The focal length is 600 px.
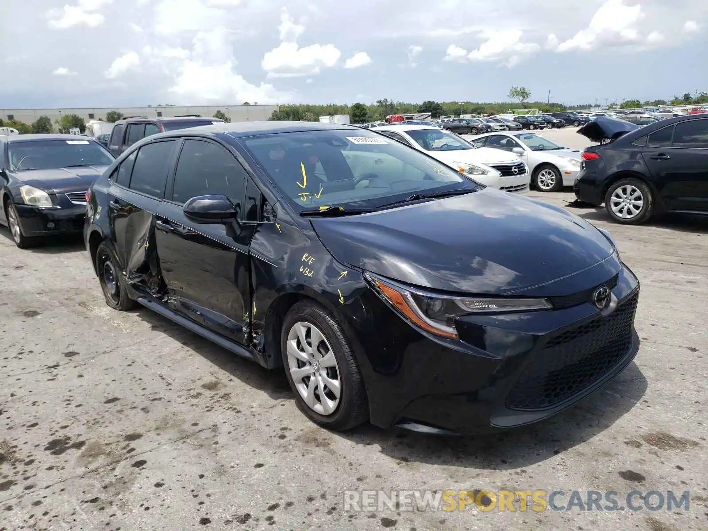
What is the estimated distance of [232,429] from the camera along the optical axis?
3379 millimetres

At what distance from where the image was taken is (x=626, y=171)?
27.9 ft

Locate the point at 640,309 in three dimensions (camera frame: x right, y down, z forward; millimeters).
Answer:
(2373, 368, 4934)

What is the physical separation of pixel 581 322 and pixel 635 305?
2.49 feet

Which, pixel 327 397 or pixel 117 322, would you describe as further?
pixel 117 322

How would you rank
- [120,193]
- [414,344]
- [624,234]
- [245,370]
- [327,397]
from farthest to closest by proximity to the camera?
[624,234]
[120,193]
[245,370]
[327,397]
[414,344]

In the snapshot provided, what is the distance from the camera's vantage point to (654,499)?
101 inches

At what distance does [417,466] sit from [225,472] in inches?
37.5

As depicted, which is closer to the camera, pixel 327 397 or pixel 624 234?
pixel 327 397

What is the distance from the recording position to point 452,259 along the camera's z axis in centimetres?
288

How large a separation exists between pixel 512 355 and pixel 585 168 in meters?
7.31

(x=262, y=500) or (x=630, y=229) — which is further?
(x=630, y=229)

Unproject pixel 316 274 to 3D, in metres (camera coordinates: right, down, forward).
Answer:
(-0.19, 0.04, 3.07)

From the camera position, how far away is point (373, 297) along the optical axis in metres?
2.81

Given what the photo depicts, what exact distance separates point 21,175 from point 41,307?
385cm

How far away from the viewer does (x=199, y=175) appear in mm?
4152

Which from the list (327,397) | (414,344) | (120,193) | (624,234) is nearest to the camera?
(414,344)

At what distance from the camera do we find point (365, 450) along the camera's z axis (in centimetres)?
309

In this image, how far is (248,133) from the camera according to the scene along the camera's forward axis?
4090 millimetres

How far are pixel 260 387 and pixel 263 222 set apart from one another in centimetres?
113

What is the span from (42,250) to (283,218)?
667cm

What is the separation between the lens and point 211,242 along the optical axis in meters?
3.86

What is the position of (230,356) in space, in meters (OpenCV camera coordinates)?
(-0.93, 0.68, 4.46)
